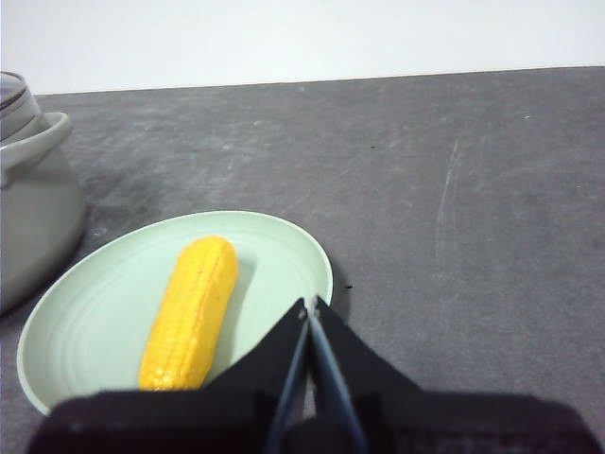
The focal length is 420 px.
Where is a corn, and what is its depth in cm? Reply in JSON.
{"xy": [180, 350], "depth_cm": 23.2}
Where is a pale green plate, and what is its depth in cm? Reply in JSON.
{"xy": [85, 333], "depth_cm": 29.2}
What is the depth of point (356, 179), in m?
0.450
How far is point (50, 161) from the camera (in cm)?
31.6
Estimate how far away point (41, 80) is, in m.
0.856
